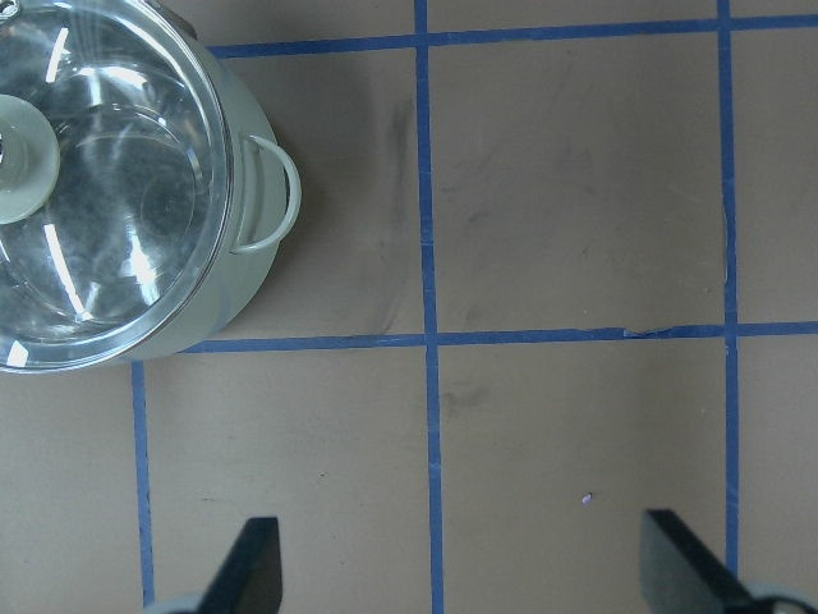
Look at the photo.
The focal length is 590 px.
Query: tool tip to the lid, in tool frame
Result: Left 218mm, up 139mm and forward 263mm
